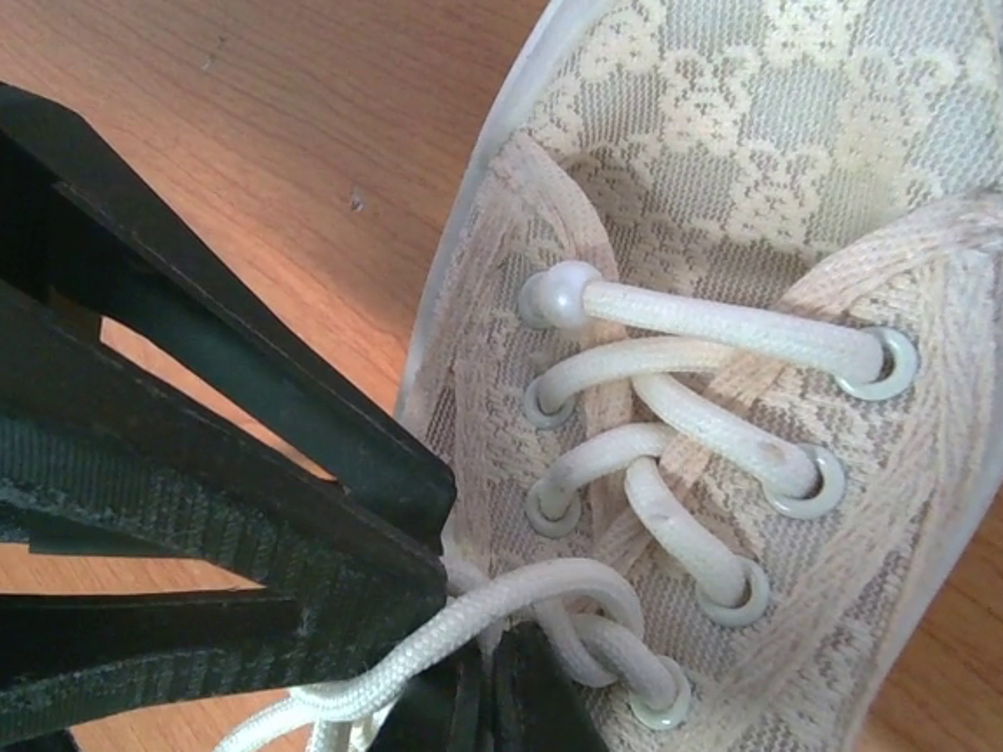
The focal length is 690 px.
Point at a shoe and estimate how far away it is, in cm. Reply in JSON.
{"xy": [724, 353], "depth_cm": 8.6}
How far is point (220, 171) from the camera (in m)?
0.219
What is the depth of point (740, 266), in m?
0.104
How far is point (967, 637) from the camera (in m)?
0.113
